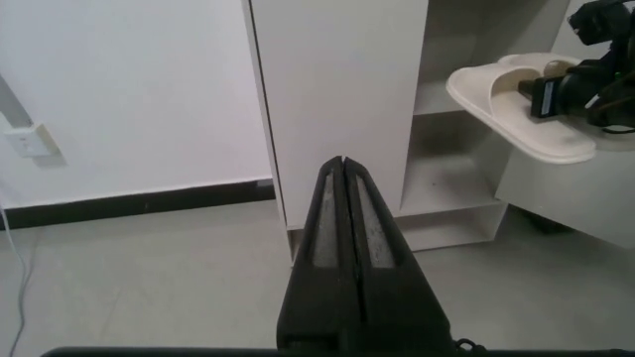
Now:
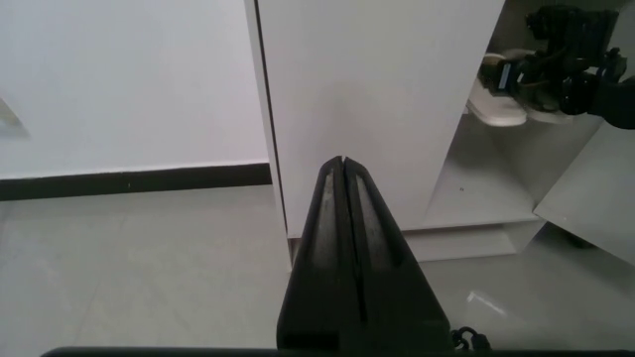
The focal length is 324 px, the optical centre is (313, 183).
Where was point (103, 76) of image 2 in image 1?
[132, 110]
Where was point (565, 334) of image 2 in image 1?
[536, 303]
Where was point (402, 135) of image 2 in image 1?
[370, 129]
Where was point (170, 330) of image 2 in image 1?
[187, 322]
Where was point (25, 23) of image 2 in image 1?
[76, 72]
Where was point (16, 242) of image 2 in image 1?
[48, 260]
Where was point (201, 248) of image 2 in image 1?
[213, 253]
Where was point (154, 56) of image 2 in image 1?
[174, 91]
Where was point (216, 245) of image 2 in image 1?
[226, 250]
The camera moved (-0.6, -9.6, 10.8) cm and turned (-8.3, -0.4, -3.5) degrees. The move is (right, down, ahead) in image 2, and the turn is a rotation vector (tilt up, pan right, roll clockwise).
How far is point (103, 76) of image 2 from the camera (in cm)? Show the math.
Same point in image 1: (132, 110)
Lens distortion: small
With the camera's turn undone = (132, 110) rotated by (8.3, 0.4, 3.5) degrees = (133, 47)
Shift in x = 133 - 103 = 30 px
Pixels from centre = 133 - 313 = -180 px
Depth = (focal length * move right - pixels from centre * move ahead) / shift = (324 * (-0.6) - (-180) * 10.8) / 30 = (-194.4 - (-1944)) / 30 = 1749.6 / 30 = 58.3 cm
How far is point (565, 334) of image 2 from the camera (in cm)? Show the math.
Same point in image 1: (536, 303)
Lens distortion: small
With the camera's turn undone = (536, 303) rotated by (8.3, 0.4, 3.5) degrees = (523, 265)
Shift in y = 265 - 334 = -69 px
Pixels from centre = 265 - 183 = 82 px
Depth = (focal length * move down - pixels from centre * move ahead) / shift = (324 * (-9.6) - 82 * 10.8) / (-69) = (-3110.4 - 885.6) / (-69) = -3996 / (-69) = 57.9 cm
